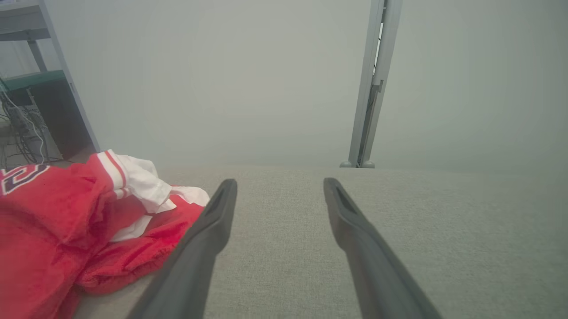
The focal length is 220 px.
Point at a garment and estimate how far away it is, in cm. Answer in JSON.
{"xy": [97, 202], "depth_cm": 19.2}
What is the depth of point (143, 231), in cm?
25.3
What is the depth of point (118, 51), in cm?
65.6
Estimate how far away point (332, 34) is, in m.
0.572
